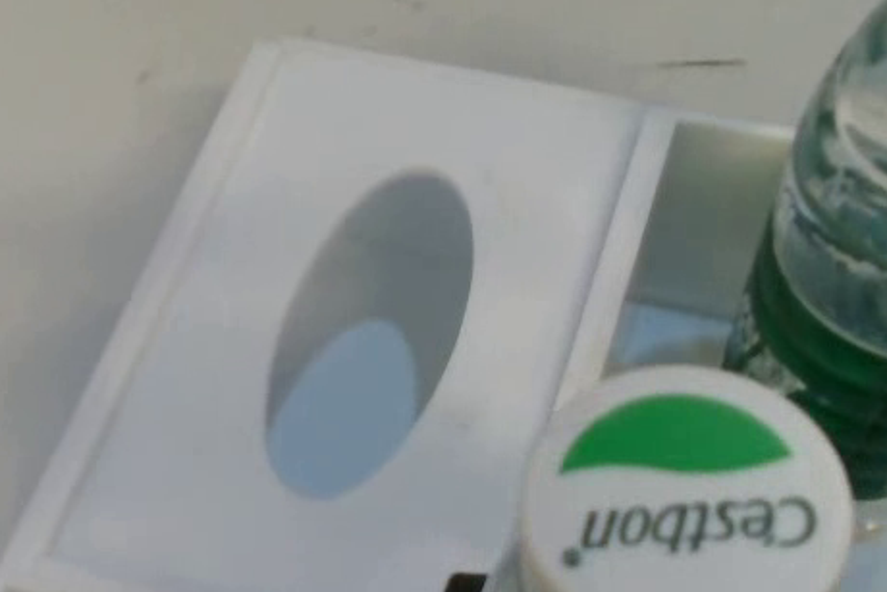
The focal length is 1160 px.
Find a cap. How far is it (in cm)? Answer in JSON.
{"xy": [689, 510], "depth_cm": 12.2}
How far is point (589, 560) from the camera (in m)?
0.120
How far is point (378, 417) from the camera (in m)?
0.332
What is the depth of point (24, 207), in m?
0.381
